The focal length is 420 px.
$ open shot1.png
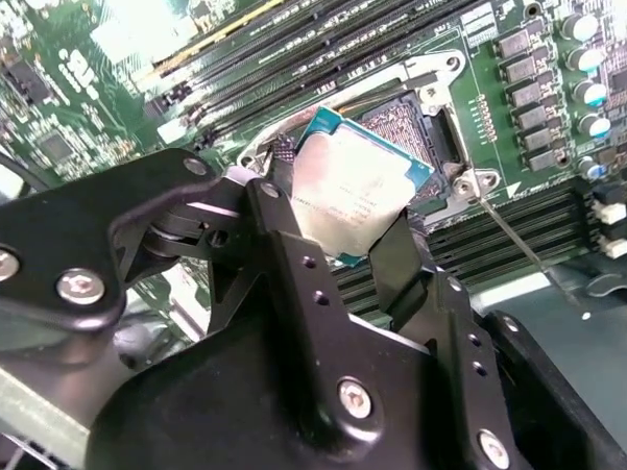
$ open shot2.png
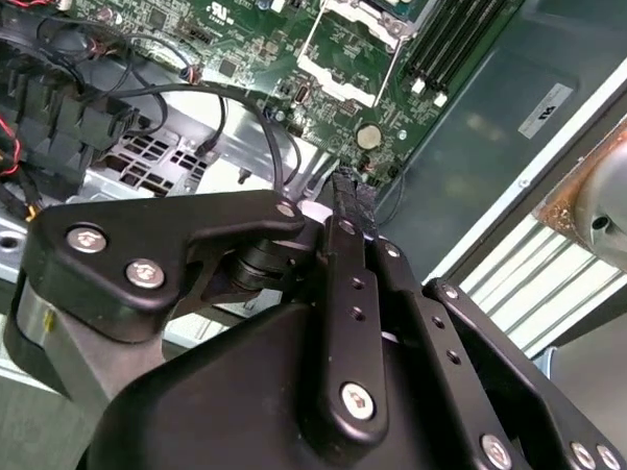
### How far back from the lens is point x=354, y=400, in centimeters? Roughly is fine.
6cm

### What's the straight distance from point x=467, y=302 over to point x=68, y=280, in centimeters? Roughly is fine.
10cm

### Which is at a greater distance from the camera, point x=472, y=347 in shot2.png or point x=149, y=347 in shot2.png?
Point x=472, y=347 in shot2.png

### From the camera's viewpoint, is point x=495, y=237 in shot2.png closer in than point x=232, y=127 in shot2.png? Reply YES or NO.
YES

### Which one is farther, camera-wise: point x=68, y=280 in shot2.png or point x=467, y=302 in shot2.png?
Point x=467, y=302 in shot2.png

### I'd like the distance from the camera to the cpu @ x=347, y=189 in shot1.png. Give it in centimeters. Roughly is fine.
14cm

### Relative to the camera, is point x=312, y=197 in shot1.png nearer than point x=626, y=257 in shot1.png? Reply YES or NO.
YES

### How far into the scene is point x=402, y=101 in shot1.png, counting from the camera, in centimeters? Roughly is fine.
17cm

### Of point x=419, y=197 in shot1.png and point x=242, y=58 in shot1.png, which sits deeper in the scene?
Point x=419, y=197 in shot1.png

